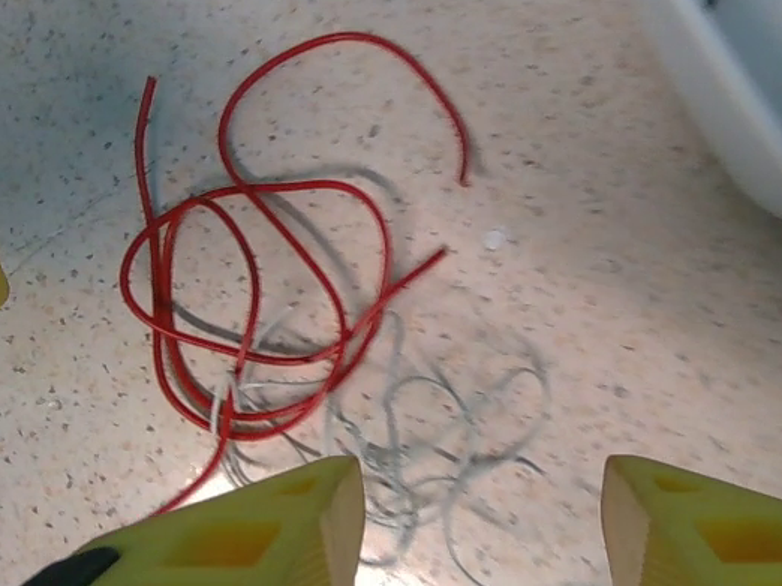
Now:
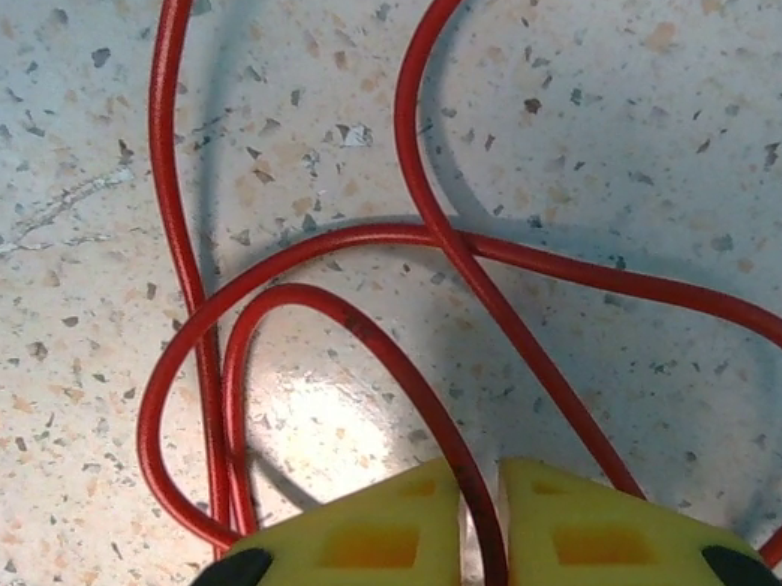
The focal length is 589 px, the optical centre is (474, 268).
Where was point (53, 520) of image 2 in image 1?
[76, 358]
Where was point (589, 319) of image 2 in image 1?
[304, 214]
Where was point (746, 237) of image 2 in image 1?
[357, 171]
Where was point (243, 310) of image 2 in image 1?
[165, 235]
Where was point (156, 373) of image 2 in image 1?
[127, 264]
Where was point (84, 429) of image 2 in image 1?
[94, 307]
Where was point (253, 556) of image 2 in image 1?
on the gripper
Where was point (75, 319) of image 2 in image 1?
[92, 255]
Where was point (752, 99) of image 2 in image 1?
[349, 122]
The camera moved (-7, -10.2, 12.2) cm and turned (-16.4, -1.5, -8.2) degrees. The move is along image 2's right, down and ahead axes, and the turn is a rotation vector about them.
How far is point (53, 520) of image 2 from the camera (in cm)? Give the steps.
Same point in image 1: (76, 358)
Lens distortion: small
Without the rotation = (76, 358) rotated by (16.4, 1.5, 8.2) degrees = (97, 132)
Shift in y = 132 - 520 = -388 px
Pixels from centre = 132 - 268 = -136 px
Depth = (focal length * move down - pixels from centre * move ahead) / shift = (589 * (-10.2) - (-136) * 12.2) / (-388) = (-6007.8 - (-1659.2)) / (-388) = -4348.6 / (-388) = 11.2 cm
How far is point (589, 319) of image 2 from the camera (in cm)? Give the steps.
Same point in image 1: (304, 214)
Lens distortion: small
Without the rotation = (304, 214) rotated by (16.4, 1.5, 8.2) degrees = (331, 11)
Shift in y = 11 - 319 = -308 px
Pixels from centre = 11 - 268 = -257 px
Depth = (focal length * move down - pixels from centre * move ahead) / shift = (589 * (-10.2) - (-257) * 12.2) / (-308) = (-6007.8 - (-3135.4)) / (-308) = -2872.4 / (-308) = 9.3 cm
